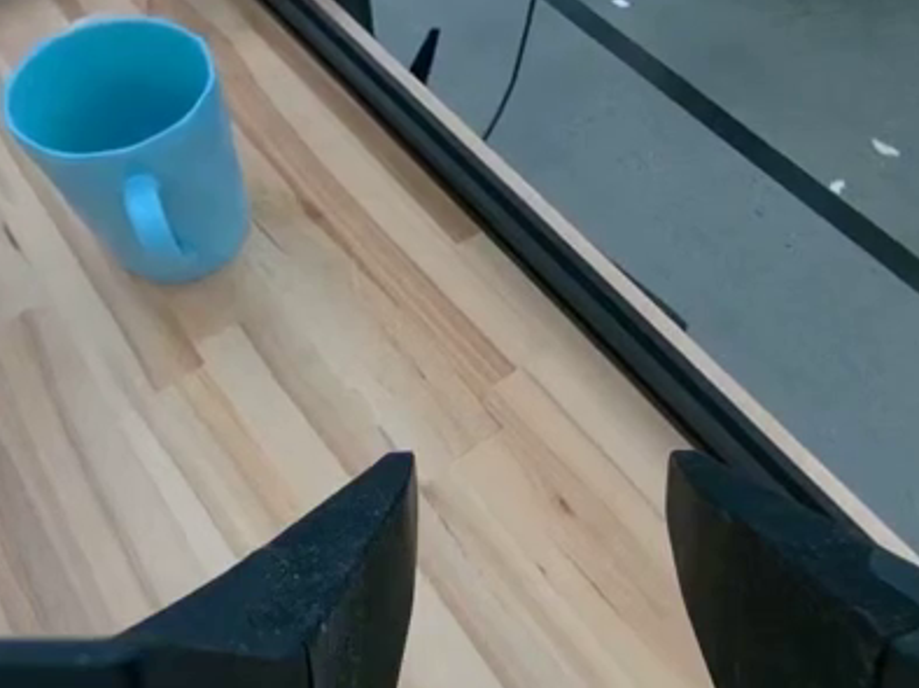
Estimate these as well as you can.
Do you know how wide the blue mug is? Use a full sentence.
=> The breadth of the blue mug is about 83mm.
